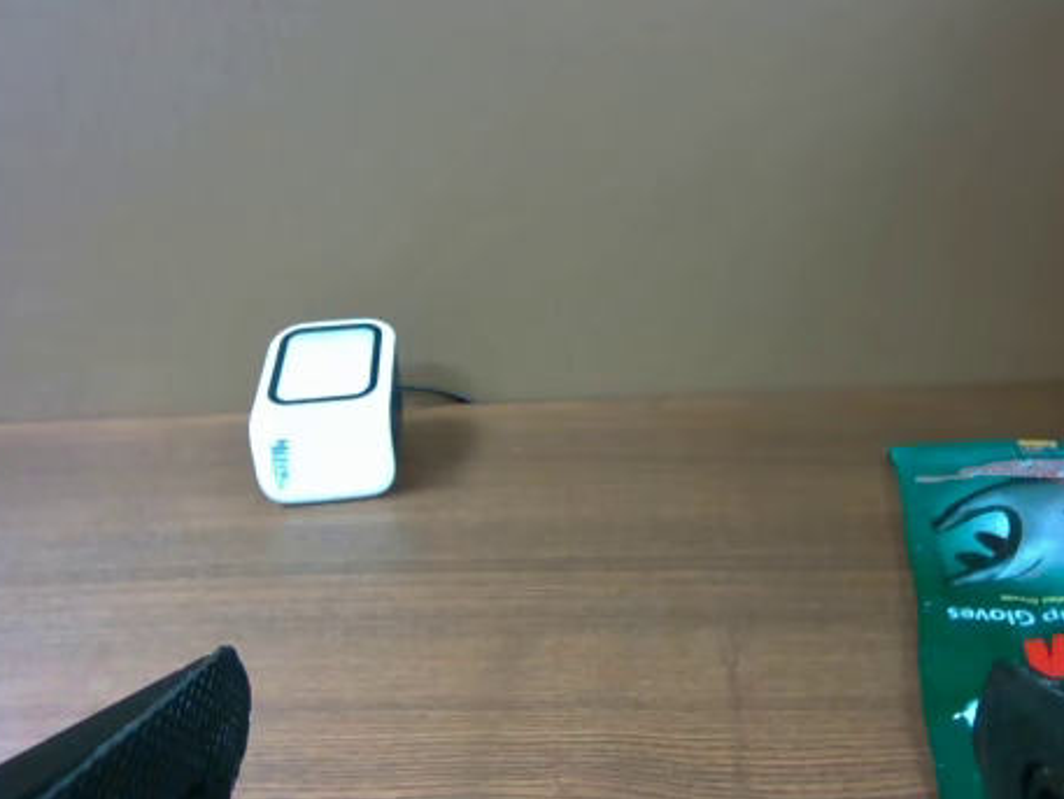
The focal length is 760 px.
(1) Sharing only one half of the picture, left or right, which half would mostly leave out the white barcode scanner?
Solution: right
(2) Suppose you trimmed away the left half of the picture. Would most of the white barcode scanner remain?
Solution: no
